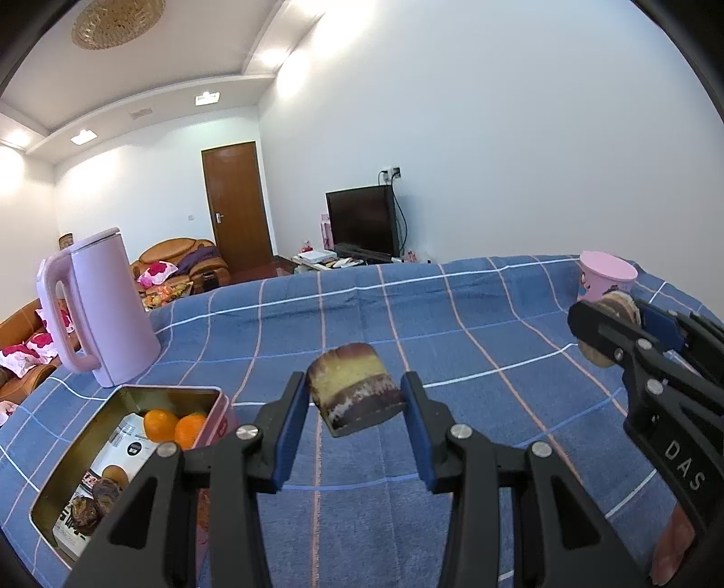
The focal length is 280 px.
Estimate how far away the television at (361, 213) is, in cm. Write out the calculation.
Real size ≈ 41.6 cm
Endpoints: (358, 187), (367, 249)
Apparent size = √((367 − 358)² + (249 − 187)²) = 63 px
Depth = focal length × real size ÷ apparent size = 280 × 41.6 ÷ 63 = 184.9 cm
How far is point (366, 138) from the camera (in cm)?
165.5
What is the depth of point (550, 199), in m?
0.828
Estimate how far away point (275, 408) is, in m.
0.091
